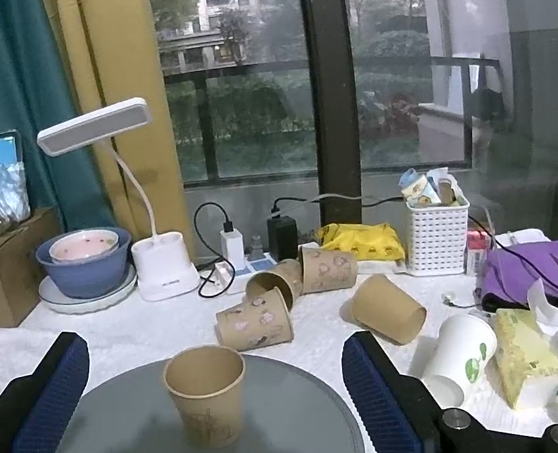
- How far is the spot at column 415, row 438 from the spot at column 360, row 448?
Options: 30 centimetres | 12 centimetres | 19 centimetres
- 30 centimetres
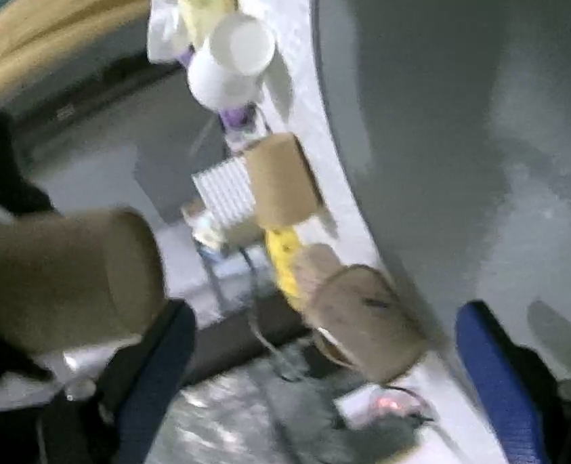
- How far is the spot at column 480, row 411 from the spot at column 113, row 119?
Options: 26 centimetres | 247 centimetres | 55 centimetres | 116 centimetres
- 116 centimetres
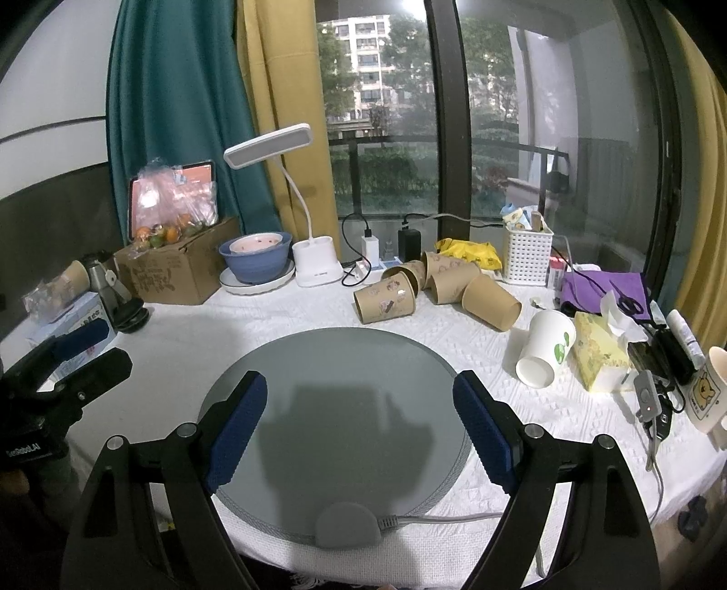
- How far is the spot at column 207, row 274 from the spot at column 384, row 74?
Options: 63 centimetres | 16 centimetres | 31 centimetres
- 63 centimetres
